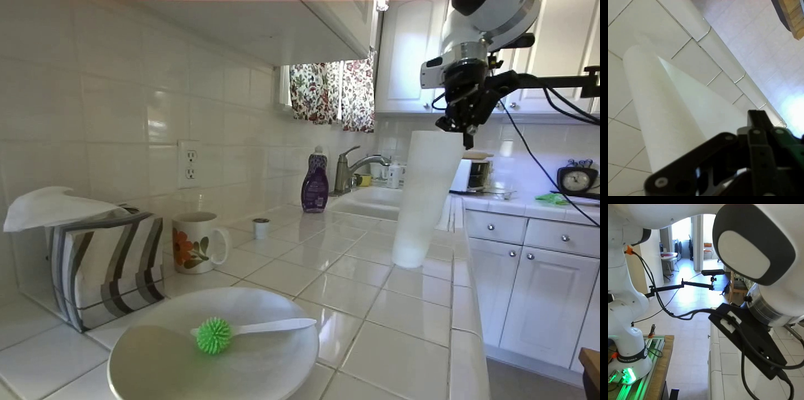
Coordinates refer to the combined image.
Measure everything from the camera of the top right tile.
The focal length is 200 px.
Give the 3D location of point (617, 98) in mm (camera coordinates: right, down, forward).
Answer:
(-163, 1, 388)

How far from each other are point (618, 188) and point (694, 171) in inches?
21.14

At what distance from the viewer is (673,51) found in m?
0.38

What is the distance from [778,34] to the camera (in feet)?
5.39

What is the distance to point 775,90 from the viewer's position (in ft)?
6.86

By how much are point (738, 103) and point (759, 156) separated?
1.470 feet

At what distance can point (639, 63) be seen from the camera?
0.29m

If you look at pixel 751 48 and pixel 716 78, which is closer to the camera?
pixel 716 78

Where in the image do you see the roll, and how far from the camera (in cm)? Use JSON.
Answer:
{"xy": [658, 108], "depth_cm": 21.0}

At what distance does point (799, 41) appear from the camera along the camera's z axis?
1.80 m

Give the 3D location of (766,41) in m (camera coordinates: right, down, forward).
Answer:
(0.506, -0.476, 1.641)

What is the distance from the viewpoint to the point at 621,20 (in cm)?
31.7

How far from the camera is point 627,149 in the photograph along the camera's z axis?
0.47 meters

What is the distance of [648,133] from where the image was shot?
19.8 cm

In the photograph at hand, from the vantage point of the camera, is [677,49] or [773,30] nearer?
[677,49]

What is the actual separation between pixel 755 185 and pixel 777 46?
1831 millimetres

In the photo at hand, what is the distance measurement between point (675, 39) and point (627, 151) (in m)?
0.28

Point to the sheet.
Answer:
(707, 108)

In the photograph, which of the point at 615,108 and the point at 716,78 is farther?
the point at 716,78
